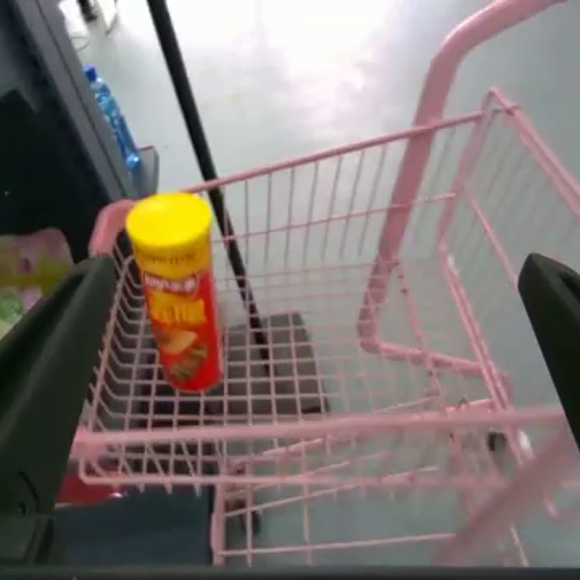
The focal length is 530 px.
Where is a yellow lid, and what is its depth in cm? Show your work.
Pixel: (169, 218)
Edge pixels: (126, 225), (211, 217)
Apparent span = √((211 − 126)² + (225 − 217)²) = 85 px
True span ≈ 6.8 cm
Distance = focal length × true span / apparent span = 530 × 6.8 / 85 = 42.4 cm
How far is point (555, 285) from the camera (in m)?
0.11
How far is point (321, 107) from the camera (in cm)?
216.0
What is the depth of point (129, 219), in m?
0.43
